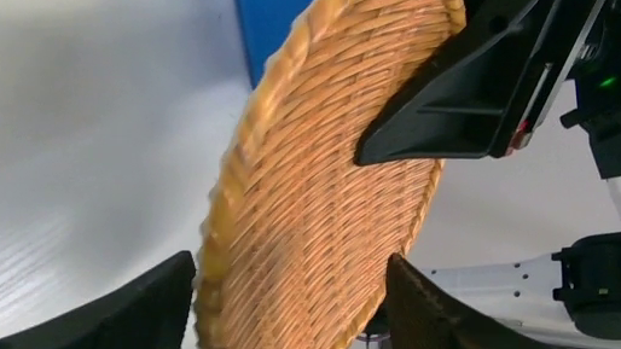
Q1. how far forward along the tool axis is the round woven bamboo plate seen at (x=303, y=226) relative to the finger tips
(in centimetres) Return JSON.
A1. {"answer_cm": 2.6}

